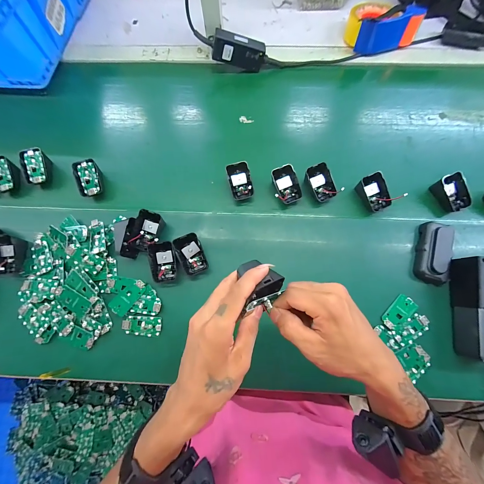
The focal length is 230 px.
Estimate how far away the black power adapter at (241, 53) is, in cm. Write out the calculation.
Edge pixels: (212, 43), (264, 60)
True span ~ 12.3 cm
Span in pixels = sqrt((264 - 212)**2 + (60 - 43)**2) = 55 px
Distance from the camera = focal length * true span / span in pixels = 230 * 12.3 / 55 = 51.4 cm
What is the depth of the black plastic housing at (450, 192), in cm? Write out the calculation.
Edge pixels: (444, 176), (459, 211)
True span ~ 7.2 cm
Span in pixels = sqrt((459 - 444)**2 + (211 - 176)**2) = 38 px
Distance from the camera = focal length * true span / span in pixels = 230 * 7.2 / 38 = 43.6 cm
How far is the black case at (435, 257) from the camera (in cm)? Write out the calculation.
Edge pixels: (439, 223), (428, 284)
True span ~ 11.0 cm
Span in pixels = sqrt((439 - 428)**2 + (284 - 223)**2) = 62 px
Distance from the camera = focal length * true span / span in pixels = 230 * 11.0 / 62 = 40.8 cm
